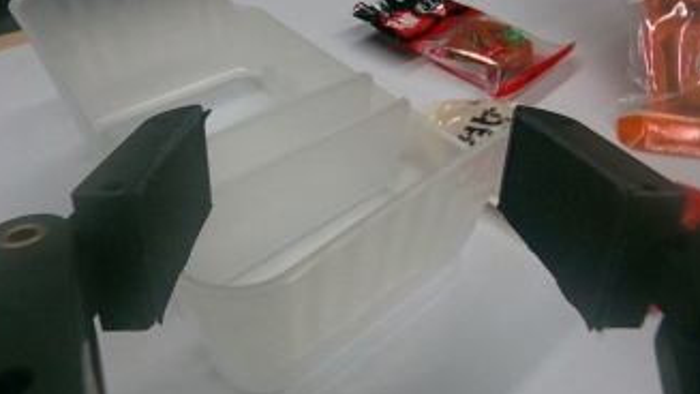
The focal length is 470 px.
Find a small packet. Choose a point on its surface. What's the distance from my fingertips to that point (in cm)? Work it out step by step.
Where the fingertips would meet: at (347, 129), depth ≈ 10.8 cm
Small packet: at (469, 43), depth ≈ 34.9 cm
Ahead = object depth - fingertip depth = 34.9 - 10.8 = 24.1 cm
Right of the fingertips ≈ 10.2 cm
Down from the fingertips ≈ -7.5 cm
Distance = √(ahead² + right² + down²) = √(24.1² + 10.2² + (-7.5)²) = 27.2 cm
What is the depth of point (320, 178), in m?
0.21
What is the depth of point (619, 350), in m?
0.20
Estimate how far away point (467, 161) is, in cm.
15.1
